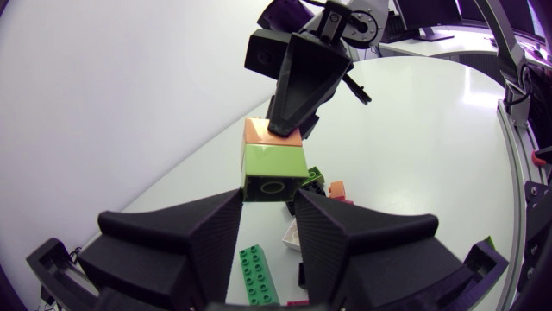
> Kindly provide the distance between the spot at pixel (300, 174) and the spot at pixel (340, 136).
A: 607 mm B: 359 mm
B
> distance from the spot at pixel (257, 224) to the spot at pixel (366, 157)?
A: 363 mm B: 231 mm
B
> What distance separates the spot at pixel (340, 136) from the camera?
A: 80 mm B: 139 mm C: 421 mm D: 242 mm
C
